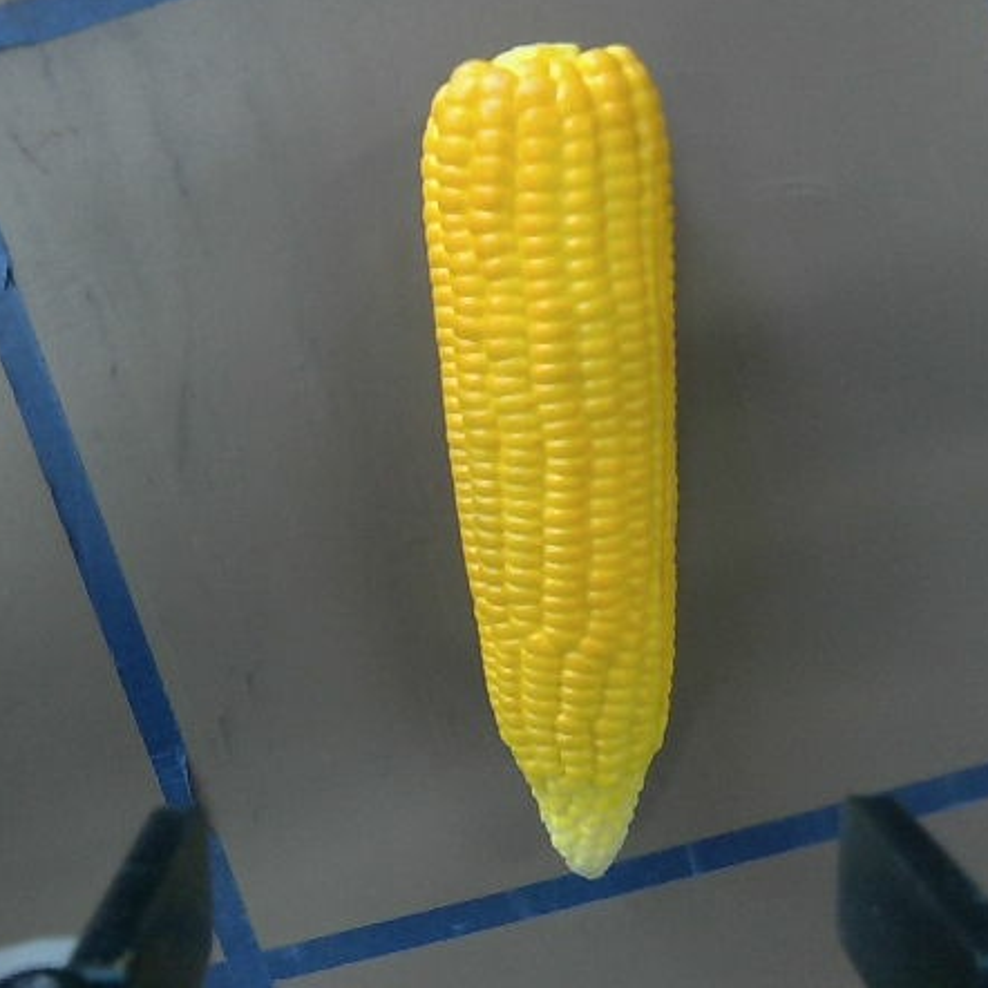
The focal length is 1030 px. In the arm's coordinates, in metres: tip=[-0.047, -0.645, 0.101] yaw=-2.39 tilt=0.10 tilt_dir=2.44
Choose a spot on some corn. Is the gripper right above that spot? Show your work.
Corn: pixel (546, 139)
Going straight down, the gripper lands at: (489, 664)
Error right in the image ≈ 0.009 m
Error up in the image ≈ 0.106 m
Image right, in the arm's axes = (cos(yaw), sin(yaw)) = (cos(-2.39), sin(-2.39)) = (-0.731, -0.683)
Image up, in the arm's axes = (-sin(yaw), cos(yaw)) = (0.683, -0.731)
Move = error right · image right + error up · image up = 0.009 · (-0.731, -0.683) + 0.106 · (0.683, -0.731) = (0.066, -0.084) m
Goal = tip + move = (-0.047, -0.645) + (0.066, -0.084) = (0.019, -0.729) m
Distance to move = √(0.066² + (-0.084)²) = 0.107 m
Lined up (within 0.02 m)? 0.107 ≥ 0.02, so no
